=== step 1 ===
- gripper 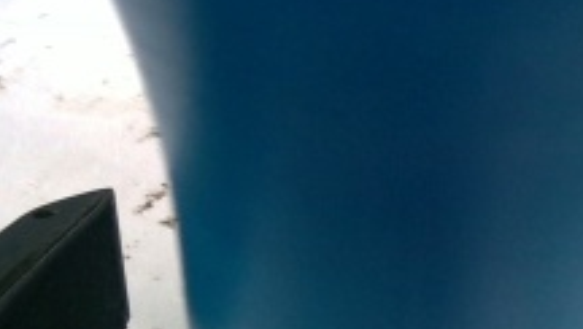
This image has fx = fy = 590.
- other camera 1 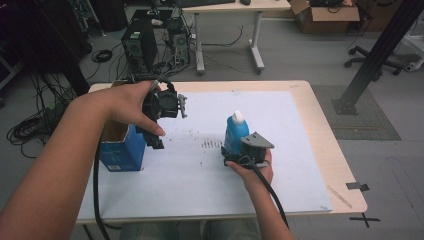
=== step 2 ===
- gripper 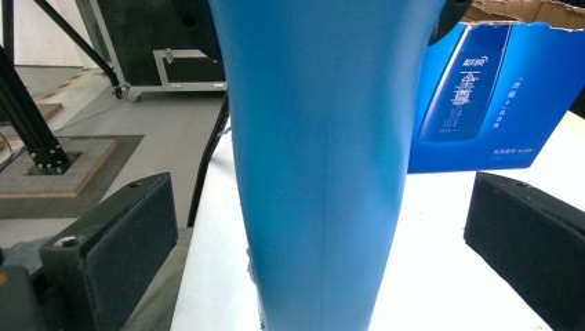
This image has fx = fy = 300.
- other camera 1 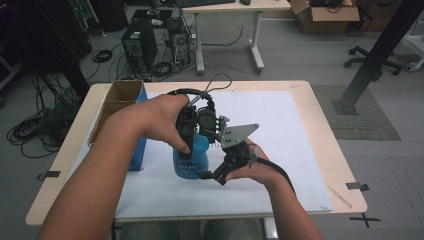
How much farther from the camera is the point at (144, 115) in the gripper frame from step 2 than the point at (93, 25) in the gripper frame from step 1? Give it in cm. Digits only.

151.3

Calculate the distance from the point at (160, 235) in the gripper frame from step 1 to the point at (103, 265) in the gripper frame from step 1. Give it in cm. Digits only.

9.9

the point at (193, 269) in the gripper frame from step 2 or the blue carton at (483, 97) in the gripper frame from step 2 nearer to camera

point at (193, 269) in the gripper frame from step 2

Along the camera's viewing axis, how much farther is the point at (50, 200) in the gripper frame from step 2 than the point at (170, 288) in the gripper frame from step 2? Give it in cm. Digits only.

93.3

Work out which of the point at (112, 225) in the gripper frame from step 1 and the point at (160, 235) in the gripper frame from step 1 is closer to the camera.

point at (112, 225) in the gripper frame from step 1

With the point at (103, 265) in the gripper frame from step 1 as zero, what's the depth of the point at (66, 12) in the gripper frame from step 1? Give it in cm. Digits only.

22.2

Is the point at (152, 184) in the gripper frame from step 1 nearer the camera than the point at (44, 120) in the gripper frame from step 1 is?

Yes

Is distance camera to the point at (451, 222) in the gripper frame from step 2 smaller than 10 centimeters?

No

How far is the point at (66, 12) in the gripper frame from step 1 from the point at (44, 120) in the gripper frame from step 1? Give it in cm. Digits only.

9.5

